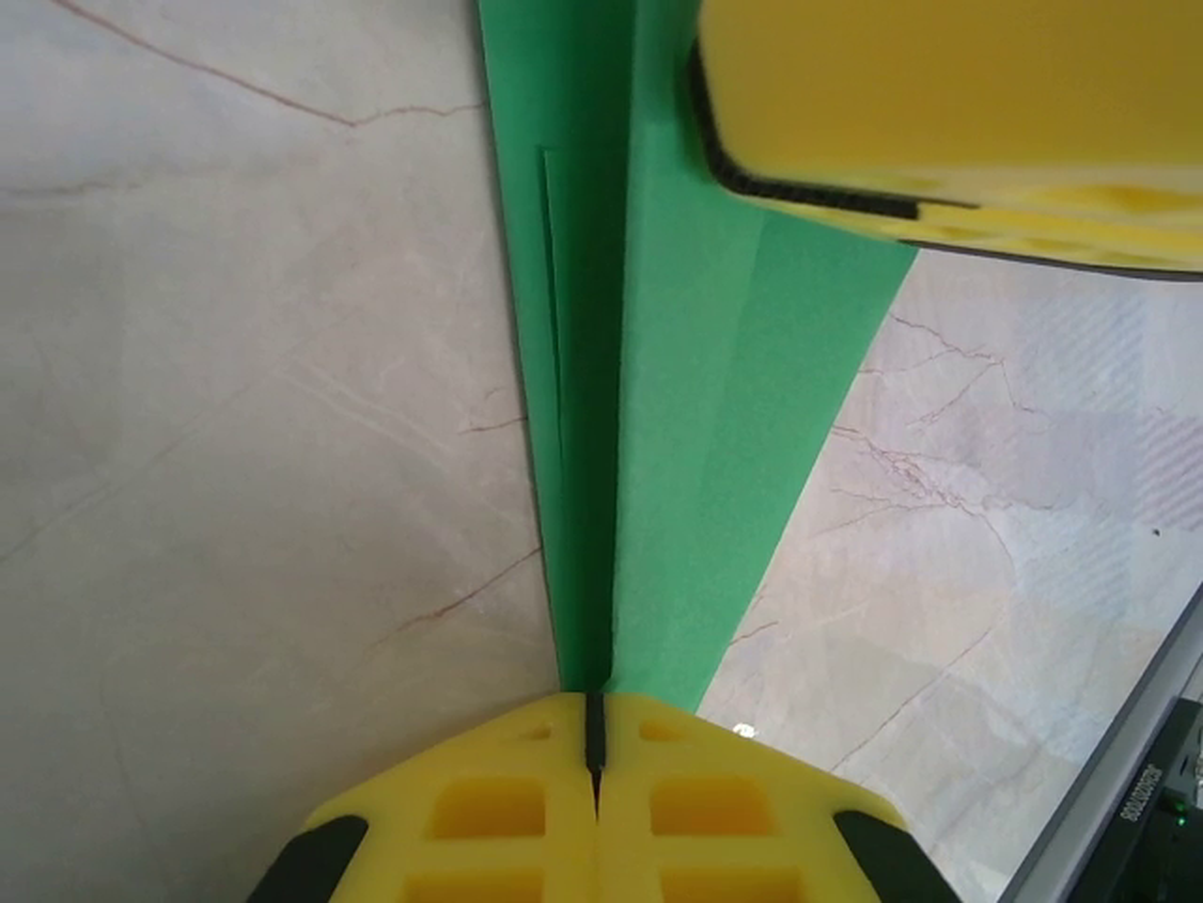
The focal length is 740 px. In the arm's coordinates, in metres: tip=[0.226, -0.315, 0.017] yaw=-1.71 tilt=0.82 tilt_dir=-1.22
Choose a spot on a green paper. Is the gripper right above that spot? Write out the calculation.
Green paper: at (696, 414)
Where the gripper would land: (579, 724)
Error right in the picture ≈ 0.013 m
Error up in the picture ≈ 0.039 m
Picture right, in the arm's axes = (cos(yaw), sin(yaw)) = (cos(-1.71), sin(-1.71)) = (-0.139, -0.990)
Picture up, in the arm's axes = (-sin(yaw), cos(yaw)) = (0.990, -0.139)
Move = error right * picture right + error up * picture up = 0.013 * (-0.139, -0.990) + 0.039 * (0.990, -0.139) = (0.037, -0.018) m
Goal = tip + move = (0.226, -0.315) + (0.037, -0.018) = (0.263, -0.333) m
Distance to move = sqrt(0.037^2 + (-0.018)^2) = 0.041 m
Lined up (within 0.02 m)? 0.041 >= 0.02, so no
